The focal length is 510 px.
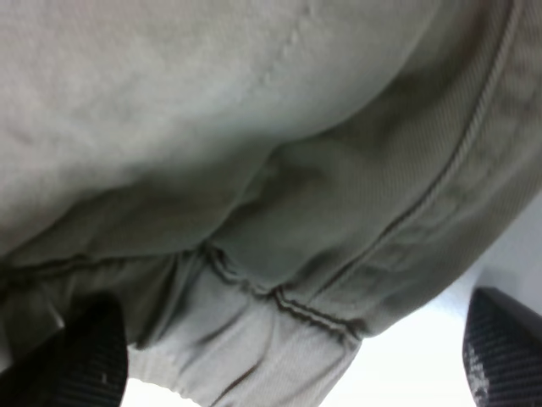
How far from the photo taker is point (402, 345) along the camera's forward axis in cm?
12.0

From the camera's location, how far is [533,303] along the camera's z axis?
11.0 centimetres
